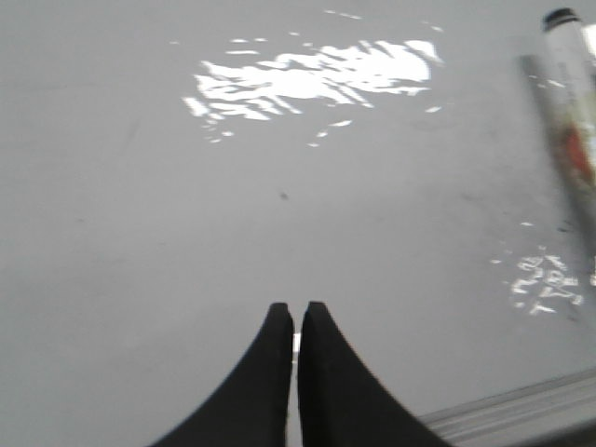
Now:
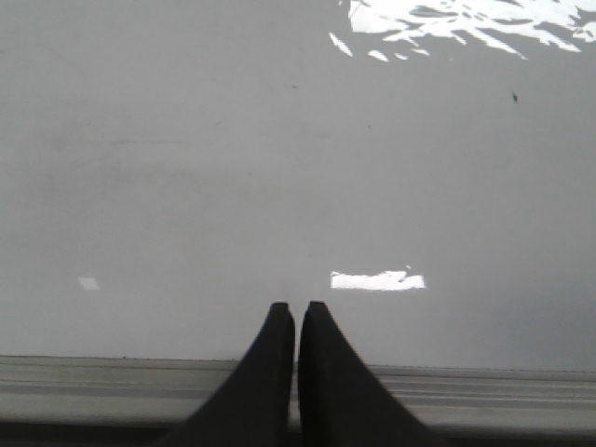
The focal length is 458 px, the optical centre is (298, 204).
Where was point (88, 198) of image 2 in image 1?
out of view
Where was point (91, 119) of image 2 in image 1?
out of view
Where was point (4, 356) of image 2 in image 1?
out of view
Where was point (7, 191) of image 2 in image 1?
out of view
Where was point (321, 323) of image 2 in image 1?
on the gripper
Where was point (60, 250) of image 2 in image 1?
out of view
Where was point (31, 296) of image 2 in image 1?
out of view
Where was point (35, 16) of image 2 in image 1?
out of view
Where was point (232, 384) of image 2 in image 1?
on the gripper
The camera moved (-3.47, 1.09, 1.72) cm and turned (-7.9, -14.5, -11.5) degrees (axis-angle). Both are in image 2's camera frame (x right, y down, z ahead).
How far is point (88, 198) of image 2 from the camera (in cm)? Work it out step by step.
Same point in image 1: out of view, so can't triangulate
Depth by eye ≈ 17.1 cm
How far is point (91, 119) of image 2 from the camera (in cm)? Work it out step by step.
Same point in image 1: out of view, so can't triangulate
Depth by eye ≈ 17.5 cm
